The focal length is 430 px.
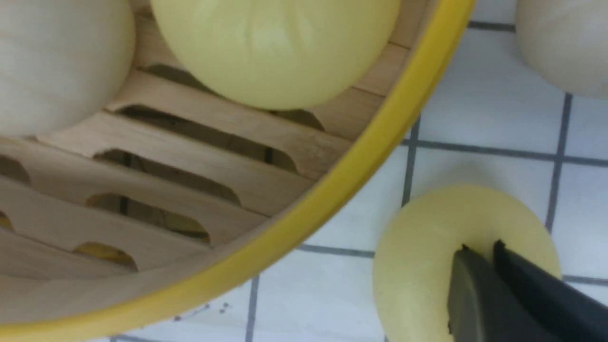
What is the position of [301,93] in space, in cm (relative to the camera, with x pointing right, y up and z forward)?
(-0.2, 1.7, 8.6)

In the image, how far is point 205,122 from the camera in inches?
4.68

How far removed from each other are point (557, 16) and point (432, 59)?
0.06 metres

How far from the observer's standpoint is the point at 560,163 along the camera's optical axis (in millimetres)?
147

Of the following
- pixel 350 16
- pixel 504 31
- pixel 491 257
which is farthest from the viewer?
pixel 504 31

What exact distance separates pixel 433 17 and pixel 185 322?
0.451ft

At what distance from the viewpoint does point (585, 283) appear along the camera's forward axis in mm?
151

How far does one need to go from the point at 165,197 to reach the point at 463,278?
0.08 metres

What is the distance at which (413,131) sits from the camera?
15.0cm

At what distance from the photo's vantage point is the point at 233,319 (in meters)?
0.16

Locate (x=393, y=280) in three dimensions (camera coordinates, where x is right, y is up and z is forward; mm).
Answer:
(23, -29, 123)

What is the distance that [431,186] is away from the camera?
15.1cm

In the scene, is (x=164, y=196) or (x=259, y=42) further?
(x=164, y=196)

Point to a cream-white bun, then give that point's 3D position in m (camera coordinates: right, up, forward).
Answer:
(560, 43), at (0.066, 0.036, 0.116)

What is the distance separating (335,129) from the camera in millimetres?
116

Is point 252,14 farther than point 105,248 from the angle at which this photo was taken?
No

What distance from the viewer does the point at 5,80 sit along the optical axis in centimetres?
9.2

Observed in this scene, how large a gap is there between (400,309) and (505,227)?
0.04 metres
